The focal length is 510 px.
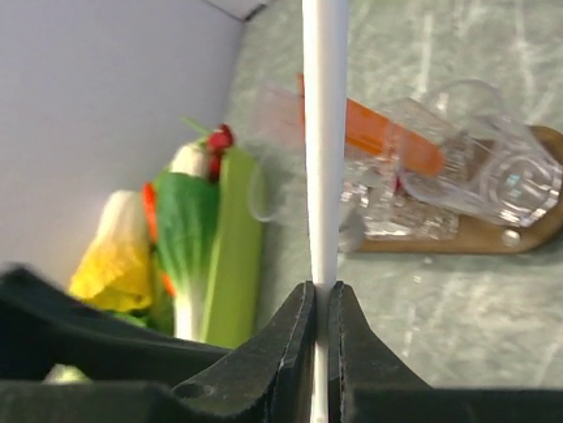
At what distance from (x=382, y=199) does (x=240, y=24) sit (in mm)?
753

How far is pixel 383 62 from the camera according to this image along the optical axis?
0.597 meters

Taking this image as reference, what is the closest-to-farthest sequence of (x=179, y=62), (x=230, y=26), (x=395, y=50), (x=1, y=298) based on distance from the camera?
(x=1, y=298), (x=395, y=50), (x=179, y=62), (x=230, y=26)

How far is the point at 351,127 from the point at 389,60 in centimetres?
26.1

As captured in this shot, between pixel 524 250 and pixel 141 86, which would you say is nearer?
pixel 524 250

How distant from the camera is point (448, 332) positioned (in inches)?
16.19

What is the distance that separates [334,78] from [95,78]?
2.747 feet

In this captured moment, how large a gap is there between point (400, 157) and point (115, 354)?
240 millimetres

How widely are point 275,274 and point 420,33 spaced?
33.2 centimetres

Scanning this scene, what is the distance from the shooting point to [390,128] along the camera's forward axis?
1.264ft

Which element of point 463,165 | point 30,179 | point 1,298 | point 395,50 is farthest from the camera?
point 30,179

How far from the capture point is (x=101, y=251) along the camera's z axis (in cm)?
76.6

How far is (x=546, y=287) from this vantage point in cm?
35.2

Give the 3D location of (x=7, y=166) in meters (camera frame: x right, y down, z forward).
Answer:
(-0.390, -0.063, 0.784)

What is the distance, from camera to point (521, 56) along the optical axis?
1.421 feet

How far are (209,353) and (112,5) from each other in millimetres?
811

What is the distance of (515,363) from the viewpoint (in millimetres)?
355

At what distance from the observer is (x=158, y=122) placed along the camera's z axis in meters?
0.910

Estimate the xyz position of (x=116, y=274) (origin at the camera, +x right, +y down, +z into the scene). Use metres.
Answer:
(-0.222, 0.087, 0.726)

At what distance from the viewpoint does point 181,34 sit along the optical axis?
37.40 inches

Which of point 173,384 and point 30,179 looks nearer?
point 173,384

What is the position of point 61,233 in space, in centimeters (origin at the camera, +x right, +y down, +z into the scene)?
(-32.8, 3.3, 81.3)

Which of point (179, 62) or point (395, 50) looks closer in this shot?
point (395, 50)
